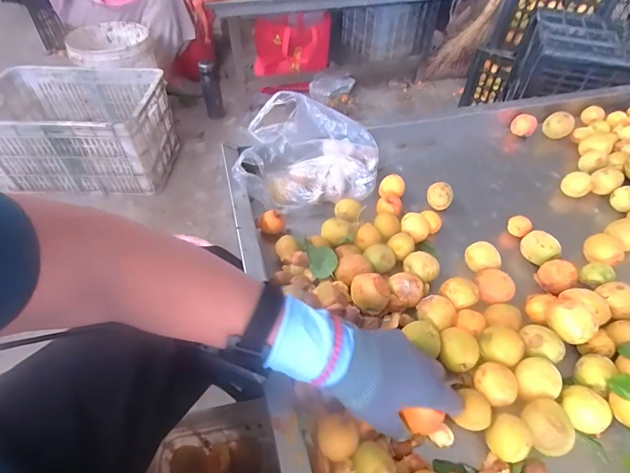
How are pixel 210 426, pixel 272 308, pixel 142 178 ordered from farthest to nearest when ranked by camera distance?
pixel 142 178 > pixel 210 426 > pixel 272 308

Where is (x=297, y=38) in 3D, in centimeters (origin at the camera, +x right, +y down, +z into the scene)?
(-7.3, -85.0, 157.9)

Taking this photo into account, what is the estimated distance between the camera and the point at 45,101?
1382 mm

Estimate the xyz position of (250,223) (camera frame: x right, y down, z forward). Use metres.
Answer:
(-0.105, -0.020, 0.600)

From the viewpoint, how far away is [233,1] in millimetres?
1429

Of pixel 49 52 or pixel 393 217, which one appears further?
pixel 49 52

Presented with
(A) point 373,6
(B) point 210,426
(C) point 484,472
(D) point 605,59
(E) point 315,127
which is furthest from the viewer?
(A) point 373,6

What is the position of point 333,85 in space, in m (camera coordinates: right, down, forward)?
(0.091, -0.739, 1.807)

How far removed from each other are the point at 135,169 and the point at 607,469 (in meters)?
1.246

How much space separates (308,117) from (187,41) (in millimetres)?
1415

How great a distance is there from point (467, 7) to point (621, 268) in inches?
87.27

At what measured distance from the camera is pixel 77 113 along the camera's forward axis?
141.1cm

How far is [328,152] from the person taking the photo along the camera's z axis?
63.5 cm

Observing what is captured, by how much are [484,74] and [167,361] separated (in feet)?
5.277

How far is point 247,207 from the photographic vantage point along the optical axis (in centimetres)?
59.9

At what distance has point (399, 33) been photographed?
1.844 metres

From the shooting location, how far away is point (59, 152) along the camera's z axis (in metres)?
1.104

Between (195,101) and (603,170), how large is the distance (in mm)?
1933

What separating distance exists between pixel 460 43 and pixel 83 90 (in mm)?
1643

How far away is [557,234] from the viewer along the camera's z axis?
64.3 centimetres

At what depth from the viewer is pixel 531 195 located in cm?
66.8

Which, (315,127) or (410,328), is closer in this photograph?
(410,328)

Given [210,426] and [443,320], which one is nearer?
[443,320]
